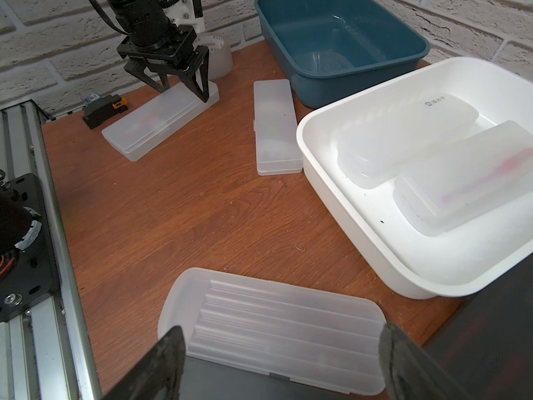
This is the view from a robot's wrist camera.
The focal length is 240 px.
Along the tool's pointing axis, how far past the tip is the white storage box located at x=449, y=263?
156 millimetres

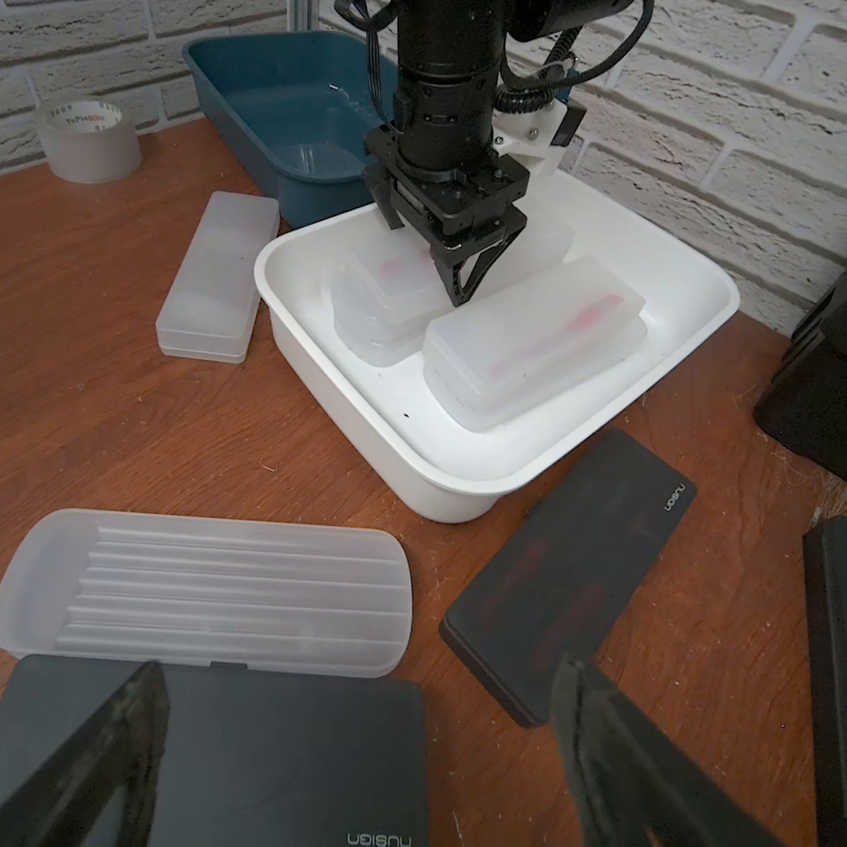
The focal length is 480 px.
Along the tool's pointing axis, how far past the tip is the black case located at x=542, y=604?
134 millimetres

